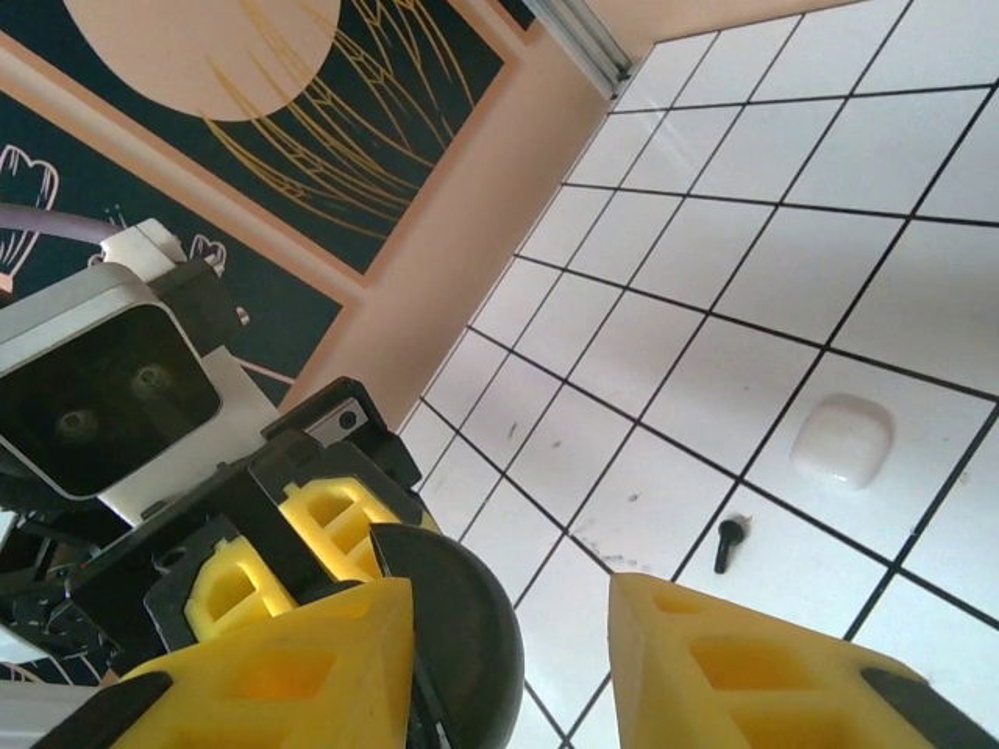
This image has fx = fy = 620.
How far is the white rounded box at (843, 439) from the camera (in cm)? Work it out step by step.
True span: about 4.9 cm
Opposite edges: (802, 423), (887, 457)
Span in pixels = sqrt((887 - 802)^2 + (457 - 423)^2) = 92 px
Depth = focal length * true span / span in pixels = 620 * 4.9 / 92 = 33.0 cm
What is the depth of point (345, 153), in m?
0.682
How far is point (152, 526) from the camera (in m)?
0.165
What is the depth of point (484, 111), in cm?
74.0
